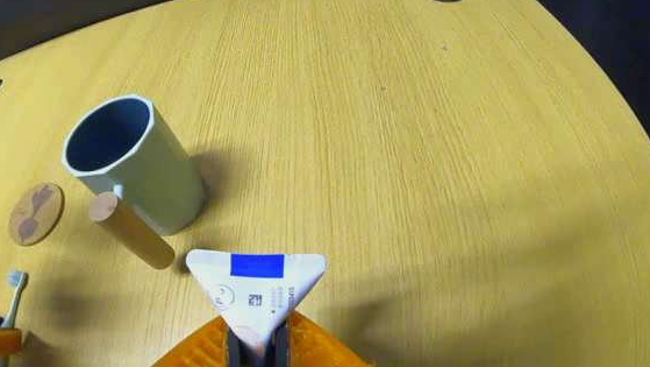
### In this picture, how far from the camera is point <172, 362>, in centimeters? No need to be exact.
10

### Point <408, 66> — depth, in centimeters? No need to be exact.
37

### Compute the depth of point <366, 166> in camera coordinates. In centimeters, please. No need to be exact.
30

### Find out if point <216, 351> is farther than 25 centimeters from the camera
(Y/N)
N.

